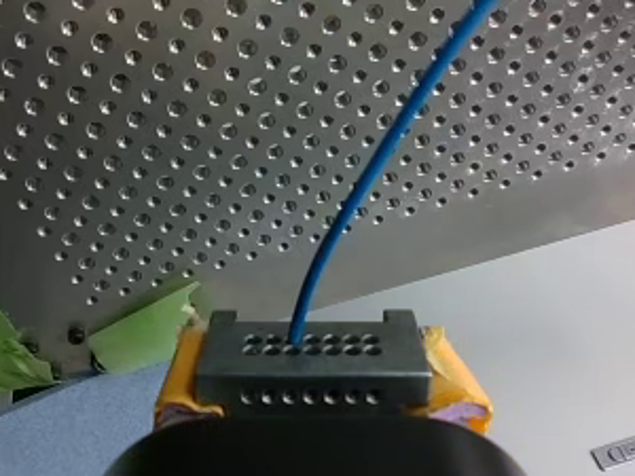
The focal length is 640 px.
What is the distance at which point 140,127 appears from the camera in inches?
12.23

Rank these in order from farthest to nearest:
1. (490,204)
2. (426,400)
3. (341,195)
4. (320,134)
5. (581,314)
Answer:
(581,314) → (490,204) → (341,195) → (320,134) → (426,400)

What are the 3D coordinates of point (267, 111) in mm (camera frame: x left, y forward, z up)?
(25, 320, 63)

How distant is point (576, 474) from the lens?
0.765 meters

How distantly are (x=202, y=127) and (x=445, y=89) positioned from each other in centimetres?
12.7

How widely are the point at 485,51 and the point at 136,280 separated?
0.233 m

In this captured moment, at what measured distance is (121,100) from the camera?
0.299m

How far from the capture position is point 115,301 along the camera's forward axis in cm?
38.8

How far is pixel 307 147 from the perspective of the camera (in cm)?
34.3

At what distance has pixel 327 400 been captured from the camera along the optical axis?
110 millimetres

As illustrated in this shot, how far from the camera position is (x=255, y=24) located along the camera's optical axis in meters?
0.289

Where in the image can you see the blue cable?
[379,168]

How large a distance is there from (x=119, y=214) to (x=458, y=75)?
19.3 cm

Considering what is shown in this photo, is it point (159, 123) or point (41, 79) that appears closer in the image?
point (41, 79)

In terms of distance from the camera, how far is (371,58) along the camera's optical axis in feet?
1.036

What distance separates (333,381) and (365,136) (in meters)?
0.250

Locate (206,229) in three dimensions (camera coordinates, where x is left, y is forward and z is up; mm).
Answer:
(64, 364, 5)

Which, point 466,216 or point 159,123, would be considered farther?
point 466,216
